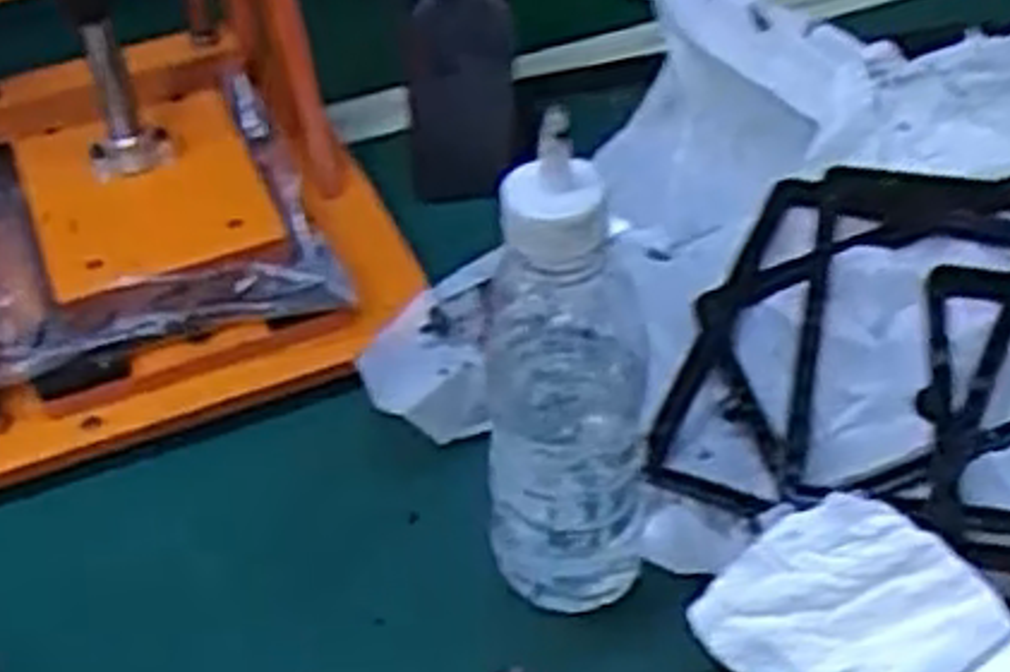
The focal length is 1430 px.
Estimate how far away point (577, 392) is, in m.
0.48
